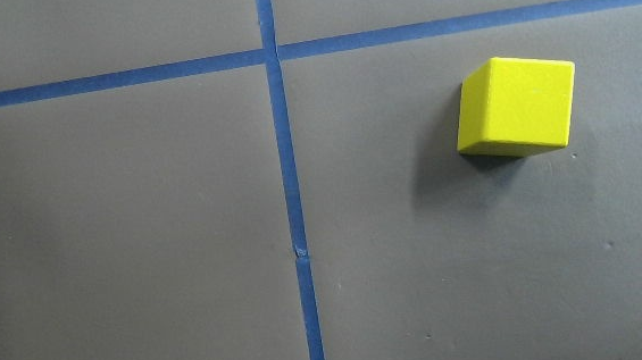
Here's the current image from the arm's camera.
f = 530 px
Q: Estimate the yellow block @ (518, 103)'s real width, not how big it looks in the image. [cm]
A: About 6.5 cm, judging by the image.
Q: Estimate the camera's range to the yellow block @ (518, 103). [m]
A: The depth is 0.298 m.
